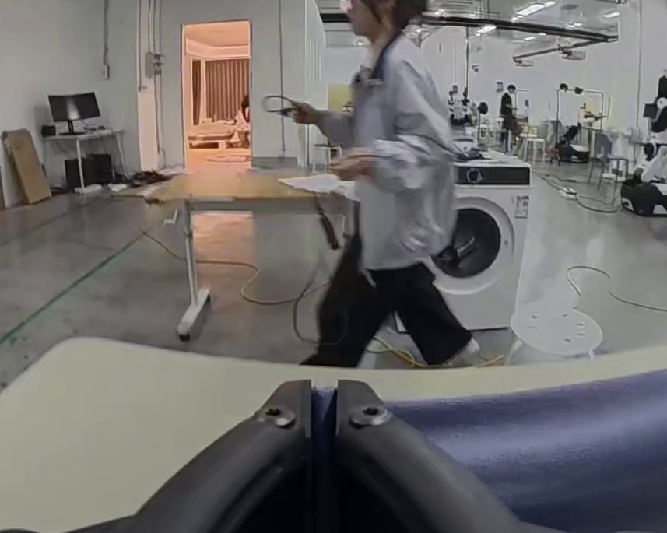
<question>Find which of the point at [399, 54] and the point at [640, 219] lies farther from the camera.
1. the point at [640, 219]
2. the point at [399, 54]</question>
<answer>1.</answer>
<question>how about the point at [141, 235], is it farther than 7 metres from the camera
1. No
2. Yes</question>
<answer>1.</answer>
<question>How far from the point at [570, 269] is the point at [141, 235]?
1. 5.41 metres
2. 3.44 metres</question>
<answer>2.</answer>
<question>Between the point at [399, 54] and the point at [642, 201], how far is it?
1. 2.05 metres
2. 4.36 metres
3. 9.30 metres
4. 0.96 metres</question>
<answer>2.</answer>
